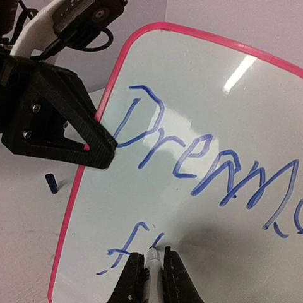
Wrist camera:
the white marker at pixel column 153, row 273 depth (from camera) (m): 0.078
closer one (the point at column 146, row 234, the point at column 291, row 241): point at column 291, row 241
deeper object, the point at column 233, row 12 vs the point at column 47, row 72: point at column 233, row 12
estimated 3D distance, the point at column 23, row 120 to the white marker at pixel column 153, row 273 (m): 0.126
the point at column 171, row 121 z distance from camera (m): 0.128
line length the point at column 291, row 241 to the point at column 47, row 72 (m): 0.187
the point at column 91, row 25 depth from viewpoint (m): 0.138
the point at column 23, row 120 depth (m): 0.131
